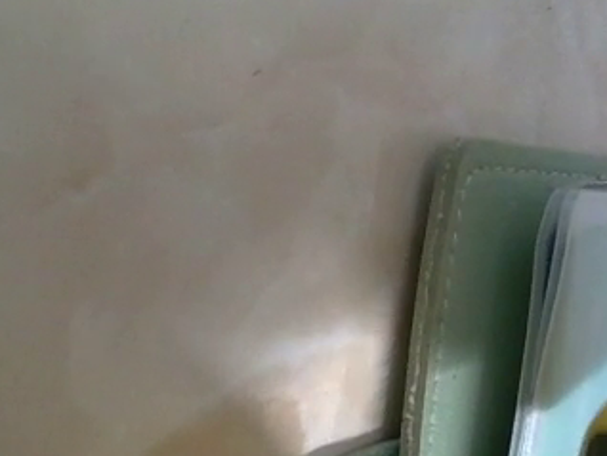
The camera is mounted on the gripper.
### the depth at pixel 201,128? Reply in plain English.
About 73 mm from the camera.

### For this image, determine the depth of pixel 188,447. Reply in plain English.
About 79 mm from the camera.

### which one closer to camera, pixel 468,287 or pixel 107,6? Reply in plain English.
It looks like pixel 107,6 is nearer.

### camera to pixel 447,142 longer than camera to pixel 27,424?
Yes.

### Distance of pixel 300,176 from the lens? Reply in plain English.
84 mm, roughly.

